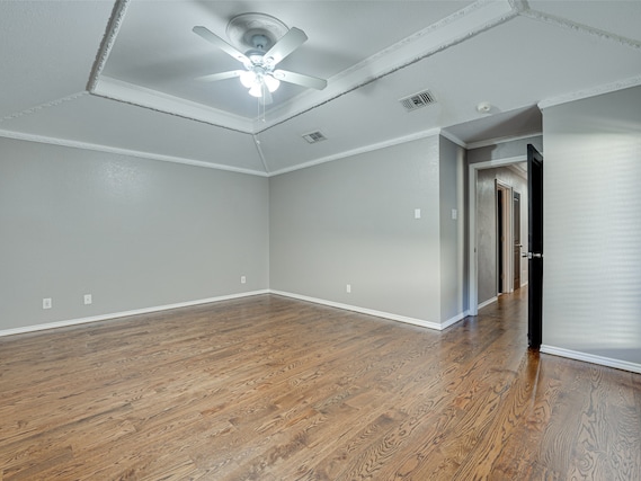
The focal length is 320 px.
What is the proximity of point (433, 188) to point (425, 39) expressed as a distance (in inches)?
61.5

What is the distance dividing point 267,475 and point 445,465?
0.84m

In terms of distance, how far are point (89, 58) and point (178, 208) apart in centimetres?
248

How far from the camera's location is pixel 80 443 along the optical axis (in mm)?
1699

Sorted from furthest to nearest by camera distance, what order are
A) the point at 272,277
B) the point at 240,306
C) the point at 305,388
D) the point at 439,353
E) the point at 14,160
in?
the point at 272,277 → the point at 240,306 → the point at 14,160 → the point at 439,353 → the point at 305,388

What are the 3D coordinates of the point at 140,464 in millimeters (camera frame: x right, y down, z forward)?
(-869, 1080, 1533)

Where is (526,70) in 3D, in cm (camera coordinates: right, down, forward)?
(172, -142, 266)

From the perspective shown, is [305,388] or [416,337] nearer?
[305,388]

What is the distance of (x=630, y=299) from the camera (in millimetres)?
2523

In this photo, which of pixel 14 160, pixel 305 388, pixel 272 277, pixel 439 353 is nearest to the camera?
pixel 305 388

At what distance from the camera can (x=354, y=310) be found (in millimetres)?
4544

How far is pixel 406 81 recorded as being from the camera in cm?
309

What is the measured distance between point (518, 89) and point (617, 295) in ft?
6.32

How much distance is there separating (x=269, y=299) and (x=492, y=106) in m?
4.16

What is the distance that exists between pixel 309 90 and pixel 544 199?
2.71m

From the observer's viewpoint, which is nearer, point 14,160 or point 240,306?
point 14,160

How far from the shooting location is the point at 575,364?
2.68 m

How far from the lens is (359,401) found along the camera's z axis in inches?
83.2

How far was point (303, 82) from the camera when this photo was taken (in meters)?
2.68

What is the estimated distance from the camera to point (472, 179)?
429cm

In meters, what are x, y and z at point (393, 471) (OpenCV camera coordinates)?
(0.34, 1.08, 1.49)

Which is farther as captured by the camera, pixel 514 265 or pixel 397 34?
pixel 514 265

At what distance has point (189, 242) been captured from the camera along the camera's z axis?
4.95 metres
